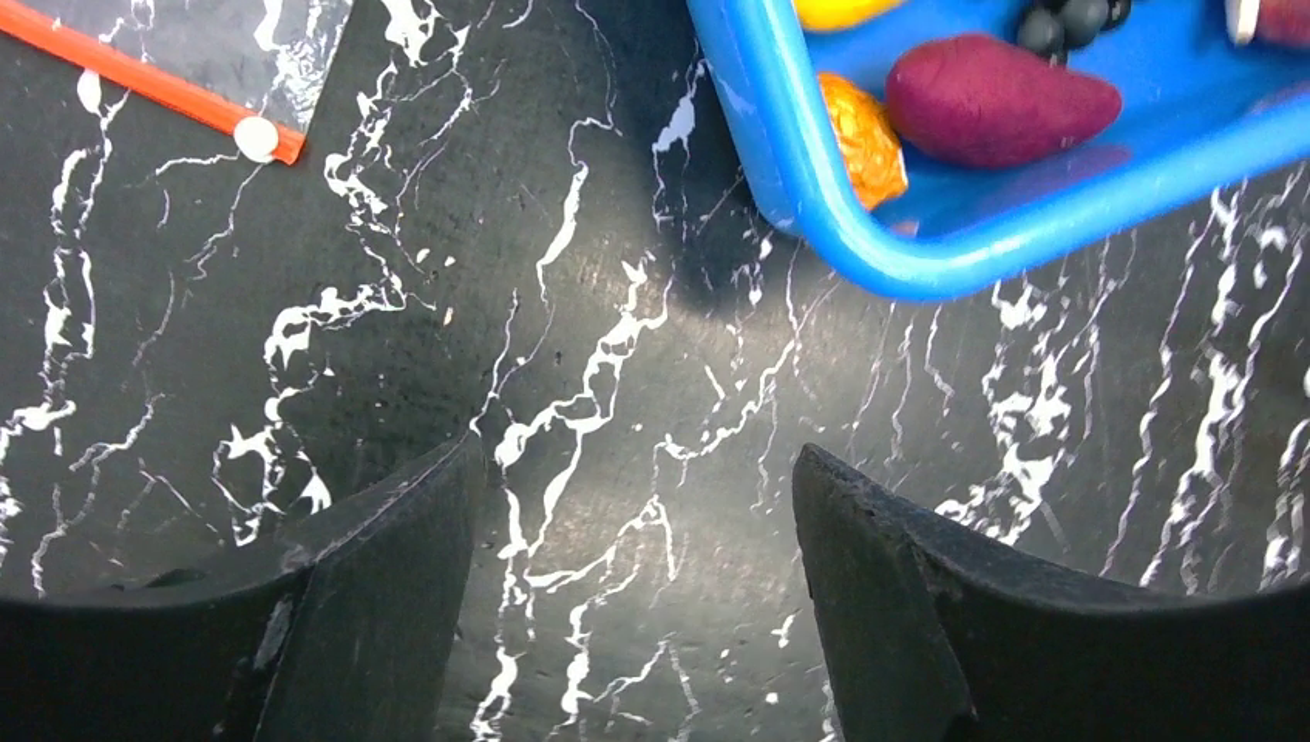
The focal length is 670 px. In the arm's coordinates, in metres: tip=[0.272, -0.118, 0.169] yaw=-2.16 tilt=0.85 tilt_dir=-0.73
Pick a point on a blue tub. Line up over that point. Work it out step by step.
Blue tub: at (1143, 169)
Spot straight below the gripper: (589, 406)
Error right in the image ≈ 0.158 m
Error up in the image ≈ 0.079 m
Image right, in the arm's axes = (cos(yaw), sin(yaw)) = (cos(-2.16), sin(-2.16)) = (-0.556, -0.831)
Image up, in the arm's axes = (-sin(yaw), cos(yaw)) = (0.831, -0.556)
Move = error right · image right + error up · image up = 0.158 · (-0.556, -0.831) + 0.079 · (0.831, -0.556) = (-0.022, -0.175) m
Goal = tip + move = (0.272, -0.118) + (-0.022, -0.175) = (0.250, -0.293) m
Distance to move = √((-0.022)² + (-0.175)²) = 0.176 m
Already lined up (within 0.02 m)? 0.176 ≥ 0.02, so no
